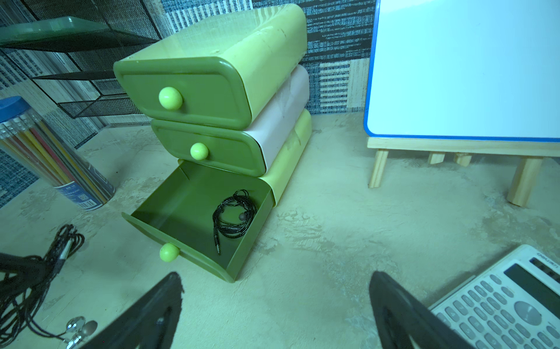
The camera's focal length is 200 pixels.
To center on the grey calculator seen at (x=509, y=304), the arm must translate right.
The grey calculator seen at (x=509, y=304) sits 20 centimeters from the camera.
